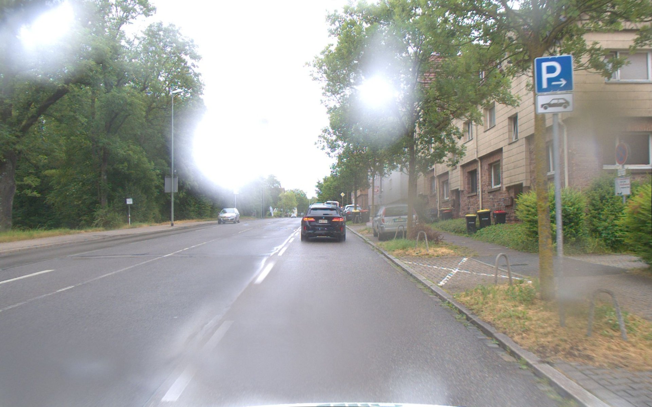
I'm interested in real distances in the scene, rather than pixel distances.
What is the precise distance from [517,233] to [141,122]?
131ft

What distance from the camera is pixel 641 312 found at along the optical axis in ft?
23.5

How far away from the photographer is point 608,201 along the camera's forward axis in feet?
52.1

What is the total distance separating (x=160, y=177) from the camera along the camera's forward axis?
4780cm

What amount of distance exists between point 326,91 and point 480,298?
38.8ft

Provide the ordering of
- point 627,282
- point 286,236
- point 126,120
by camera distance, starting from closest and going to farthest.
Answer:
point 627,282
point 286,236
point 126,120

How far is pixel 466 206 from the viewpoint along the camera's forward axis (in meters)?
31.1

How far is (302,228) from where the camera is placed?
22188mm

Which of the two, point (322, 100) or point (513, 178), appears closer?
point (322, 100)

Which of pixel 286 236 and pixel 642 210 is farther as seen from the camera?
pixel 286 236

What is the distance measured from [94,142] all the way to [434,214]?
1240 inches

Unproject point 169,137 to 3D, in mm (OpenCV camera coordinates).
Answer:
(-15317, -5670, 51838)

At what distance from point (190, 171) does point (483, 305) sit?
48.6 m

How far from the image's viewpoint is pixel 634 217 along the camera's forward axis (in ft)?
34.5

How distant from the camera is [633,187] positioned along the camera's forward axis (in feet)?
53.2

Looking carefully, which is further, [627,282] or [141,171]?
[141,171]

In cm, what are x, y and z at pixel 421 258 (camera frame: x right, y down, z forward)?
(250, 155, 1522)

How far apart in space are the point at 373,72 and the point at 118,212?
32615 millimetres

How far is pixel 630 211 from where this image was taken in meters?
10.5

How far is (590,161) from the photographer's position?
18145 mm

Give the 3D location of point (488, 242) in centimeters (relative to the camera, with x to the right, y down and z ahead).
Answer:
(539, 138, 1879)

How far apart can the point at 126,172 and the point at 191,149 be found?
1087 cm

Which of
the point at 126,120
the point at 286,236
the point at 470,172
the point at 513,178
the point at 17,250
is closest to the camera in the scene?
the point at 17,250
